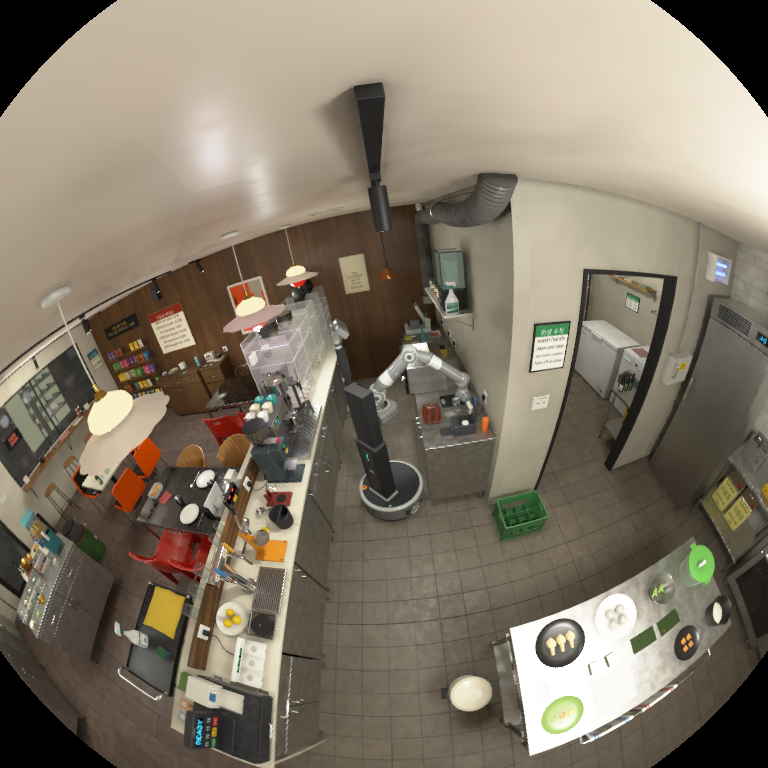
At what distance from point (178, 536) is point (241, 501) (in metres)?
1.222

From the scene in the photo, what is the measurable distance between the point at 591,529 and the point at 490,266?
2.425m

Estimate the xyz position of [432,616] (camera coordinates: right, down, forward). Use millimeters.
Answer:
(369, 1767, 1609)

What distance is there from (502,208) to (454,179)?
29.5 cm

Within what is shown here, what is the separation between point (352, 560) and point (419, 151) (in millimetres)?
2691

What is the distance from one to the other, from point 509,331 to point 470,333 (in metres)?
0.875

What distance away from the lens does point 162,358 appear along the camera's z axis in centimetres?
427.2

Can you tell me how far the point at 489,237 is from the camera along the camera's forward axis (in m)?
1.451

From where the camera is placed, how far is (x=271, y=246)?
341.6cm

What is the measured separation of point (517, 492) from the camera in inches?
90.47

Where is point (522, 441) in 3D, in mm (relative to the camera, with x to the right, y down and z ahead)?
(1042, 433, 1916)

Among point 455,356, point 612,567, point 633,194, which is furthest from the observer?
point 455,356

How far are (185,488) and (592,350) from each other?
5254 millimetres

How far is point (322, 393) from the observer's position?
9.227 feet

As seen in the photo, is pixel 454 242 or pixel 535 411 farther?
pixel 454 242

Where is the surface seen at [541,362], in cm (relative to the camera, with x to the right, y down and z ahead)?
(96.2, -13.1, 153.5)

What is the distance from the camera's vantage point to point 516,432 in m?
1.861

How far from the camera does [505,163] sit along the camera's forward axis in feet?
2.271

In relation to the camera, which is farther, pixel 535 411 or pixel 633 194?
pixel 535 411

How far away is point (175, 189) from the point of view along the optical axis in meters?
0.349

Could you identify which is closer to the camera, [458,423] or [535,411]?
[535,411]

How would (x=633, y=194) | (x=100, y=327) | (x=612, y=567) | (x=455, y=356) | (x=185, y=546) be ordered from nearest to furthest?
(x=633, y=194), (x=612, y=567), (x=185, y=546), (x=455, y=356), (x=100, y=327)

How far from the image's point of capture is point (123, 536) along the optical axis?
2235 mm
